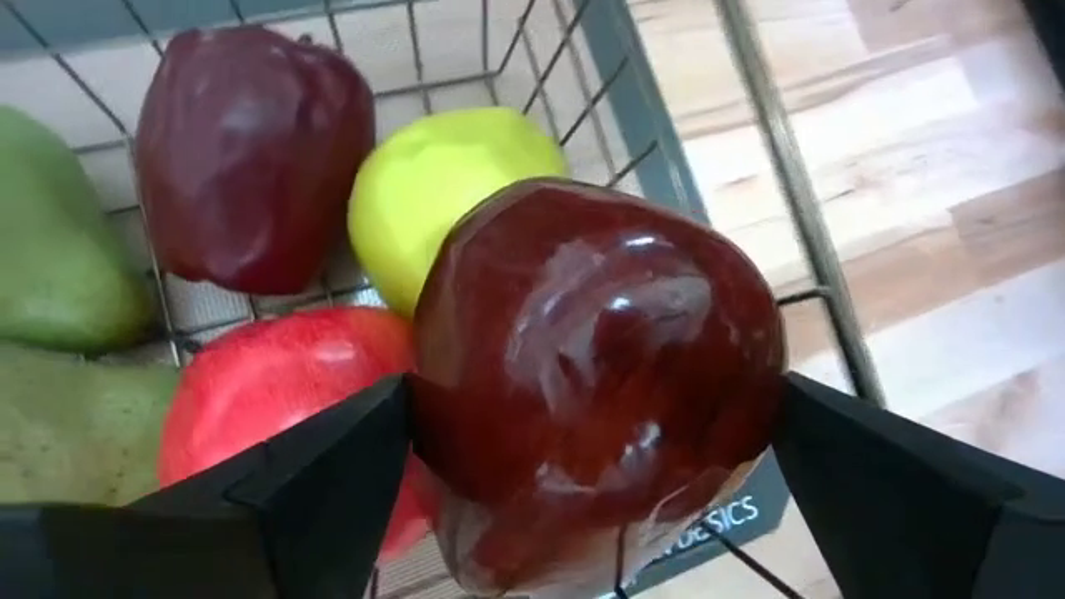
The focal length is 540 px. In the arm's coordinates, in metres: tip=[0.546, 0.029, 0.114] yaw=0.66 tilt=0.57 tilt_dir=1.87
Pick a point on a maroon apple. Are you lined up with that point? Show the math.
Maroon apple: at (591, 360)
Spot straight below the gripper: (586, 398)
Gap right in the picture ≈ -0.007 m
Gap up in the picture ≈ 0.006 m
Picture right, in the arm's axes = (cos(yaw), sin(yaw)) = (cos(0.66), sin(0.66)) = (0.790, 0.613)
Picture up, in the arm's axes = (-sin(yaw), cos(yaw)) = (-0.613, 0.790)
Move = gap right * picture right + gap up * picture up = -0.007 * (0.790, 0.613) + 0.006 * (-0.613, 0.790) = (-0.009, 0.000) m
Goal = tip + move = (0.546, 0.029) + (-0.009, 0.000) = (0.537, 0.029) m
Distance to move = sqrt((-0.009)^2 + 0.000^2) = 0.009 m
Lined up (within 0.02 m)? 0.009 < 0.02, so yes
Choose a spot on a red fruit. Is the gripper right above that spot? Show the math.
Red fruit: at (285, 391)
Spot straight below the gripper: (586, 398)
Gap right in the picture ≈ -0.064 m
Gap up in the picture ≈ 0.002 m
Picture right, in the arm's axes = (cos(yaw), sin(yaw)) = (cos(0.66), sin(0.66)) = (0.790, 0.613)
Picture up, in the arm's axes = (-sin(yaw), cos(yaw)) = (-0.613, 0.790)
Move = gap right * picture right + gap up * picture up = -0.064 * (0.790, 0.613) + 0.002 * (-0.613, 0.790) = (-0.052, -0.038) m
Goal = tip + move = (0.546, 0.029) + (-0.052, -0.038) = (0.494, -0.009) m
Distance to move = sqrt((-0.052)^2 + (-0.038)^2) = 0.064 m
Lined up (within 0.02 m)? 0.064 >= 0.02, so no
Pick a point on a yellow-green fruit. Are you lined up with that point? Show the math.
Yellow-green fruit: at (426, 198)
Spot straight below the gripper: (586, 398)
Gap right in the picture ≈ -0.033 m
Gap up in the picture ≈ 0.054 m
Picture right, in the arm's axes = (cos(yaw), sin(yaw)) = (cos(0.66), sin(0.66)) = (0.790, 0.613)
Picture up, in the arm's axes = (-sin(yaw), cos(yaw)) = (-0.613, 0.790)
Move = gap right * picture right + gap up * picture up = -0.033 * (0.790, 0.613) + 0.054 * (-0.613, 0.790) = (-0.059, 0.022) m
Goal = tip + move = (0.546, 0.029) + (-0.059, 0.022) = (0.487, 0.051) m
Distance to move = sqrt((-0.059)^2 + 0.022^2) = 0.063 m
Lined up (within 0.02 m)? 0.063 >= 0.02, so no
